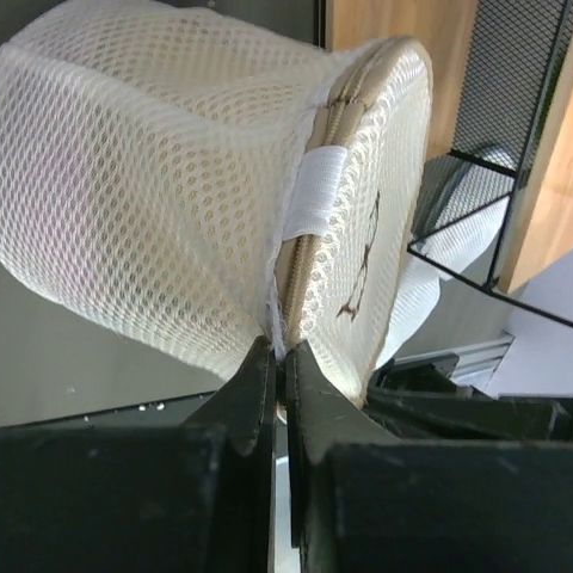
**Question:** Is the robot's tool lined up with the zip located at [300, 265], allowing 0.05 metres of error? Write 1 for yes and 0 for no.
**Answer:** 1

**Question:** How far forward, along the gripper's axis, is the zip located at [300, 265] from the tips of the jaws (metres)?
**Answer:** around 0.009 metres

